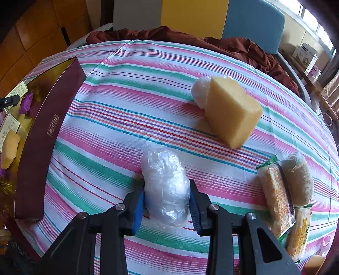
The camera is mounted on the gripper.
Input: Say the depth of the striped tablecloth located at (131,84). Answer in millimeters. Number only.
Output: 184
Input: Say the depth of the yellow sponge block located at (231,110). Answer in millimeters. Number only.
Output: 104
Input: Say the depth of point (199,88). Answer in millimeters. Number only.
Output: 150
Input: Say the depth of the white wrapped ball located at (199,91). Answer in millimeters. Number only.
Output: 151
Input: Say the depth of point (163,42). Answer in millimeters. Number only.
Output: 258
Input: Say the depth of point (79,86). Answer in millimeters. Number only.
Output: 184
